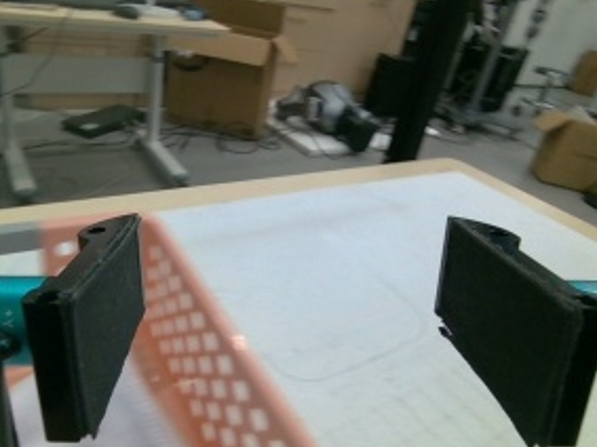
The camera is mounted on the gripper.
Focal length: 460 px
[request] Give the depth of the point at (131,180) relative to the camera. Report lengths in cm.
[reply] 179.5 centimetres.
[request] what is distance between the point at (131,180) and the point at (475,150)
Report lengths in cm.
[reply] 219.3 centimetres.
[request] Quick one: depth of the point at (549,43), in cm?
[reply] 410.2 centimetres.
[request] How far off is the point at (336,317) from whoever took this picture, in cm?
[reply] 35.6 centimetres.
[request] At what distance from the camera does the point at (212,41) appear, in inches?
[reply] 83.9 inches.
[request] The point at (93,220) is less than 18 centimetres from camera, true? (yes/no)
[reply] No.
